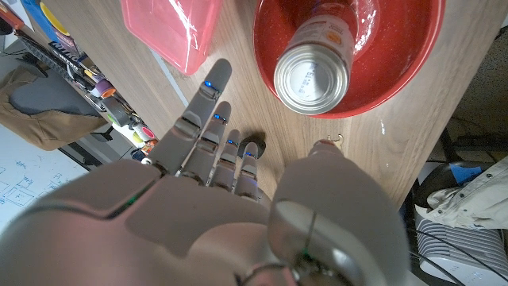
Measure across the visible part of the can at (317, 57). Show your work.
True size ≈ 5.4 cm
Edges: (284, 52), (351, 63)
Size in the image = √((351 − 284)² + (63 − 52)²) = 68 px
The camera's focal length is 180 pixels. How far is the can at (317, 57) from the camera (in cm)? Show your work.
Depth = focal length × true size ÷ size in the image = 180 × 5.4 ÷ 68 = 14.3 cm
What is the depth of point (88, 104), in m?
1.437
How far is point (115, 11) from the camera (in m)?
0.321
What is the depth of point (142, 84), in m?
0.449
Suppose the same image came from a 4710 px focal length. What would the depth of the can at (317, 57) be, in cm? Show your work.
Depth = focal length × true size ÷ size in the image = 4710 × 5.4 ÷ 68 = 374.0 cm
